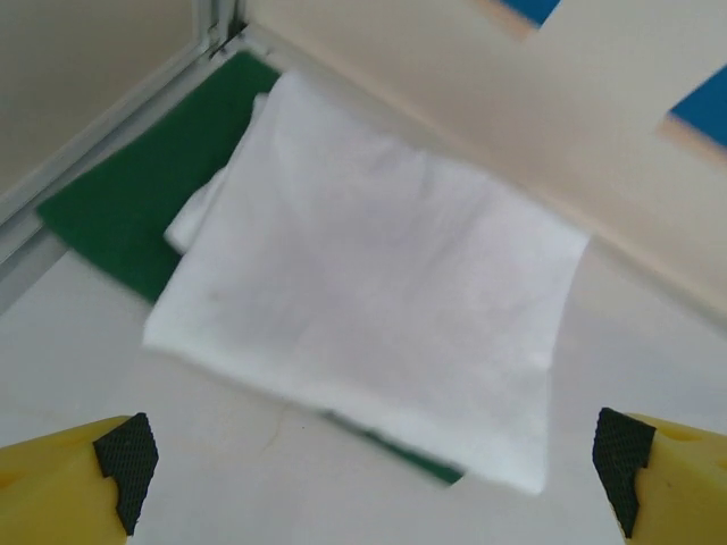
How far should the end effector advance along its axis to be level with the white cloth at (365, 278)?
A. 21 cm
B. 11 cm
A
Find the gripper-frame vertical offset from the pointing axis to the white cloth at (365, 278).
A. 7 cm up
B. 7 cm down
B
